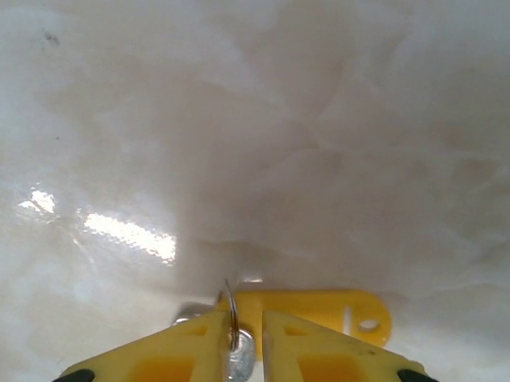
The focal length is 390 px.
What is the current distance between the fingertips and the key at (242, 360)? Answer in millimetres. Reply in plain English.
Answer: Distance from the claw tips to the key at (242, 360) is estimated at 20 millimetres.
